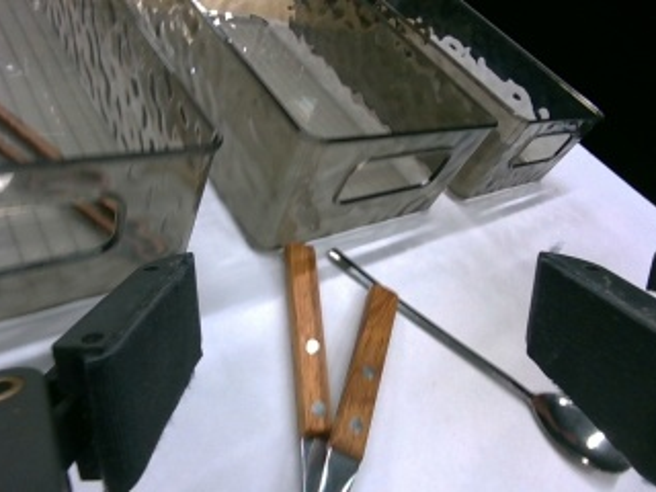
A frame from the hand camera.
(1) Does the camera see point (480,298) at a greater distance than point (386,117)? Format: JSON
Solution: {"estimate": false}
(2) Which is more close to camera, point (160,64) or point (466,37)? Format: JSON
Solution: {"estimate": "point (160,64)"}
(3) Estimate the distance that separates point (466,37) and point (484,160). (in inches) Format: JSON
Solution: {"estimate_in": 8.3}
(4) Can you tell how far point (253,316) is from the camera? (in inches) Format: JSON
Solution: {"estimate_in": 8.1}
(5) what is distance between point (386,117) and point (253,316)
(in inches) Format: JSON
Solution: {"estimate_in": 7.8}
